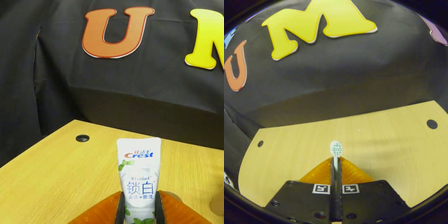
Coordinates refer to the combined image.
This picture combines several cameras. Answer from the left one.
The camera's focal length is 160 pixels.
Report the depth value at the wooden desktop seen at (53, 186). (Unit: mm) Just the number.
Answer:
323
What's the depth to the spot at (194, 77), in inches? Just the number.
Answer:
18.6
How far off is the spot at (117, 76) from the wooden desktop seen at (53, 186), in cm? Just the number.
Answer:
47.1
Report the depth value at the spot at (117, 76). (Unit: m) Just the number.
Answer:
0.576
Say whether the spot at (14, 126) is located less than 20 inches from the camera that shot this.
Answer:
No
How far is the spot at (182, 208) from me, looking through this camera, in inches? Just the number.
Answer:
3.5
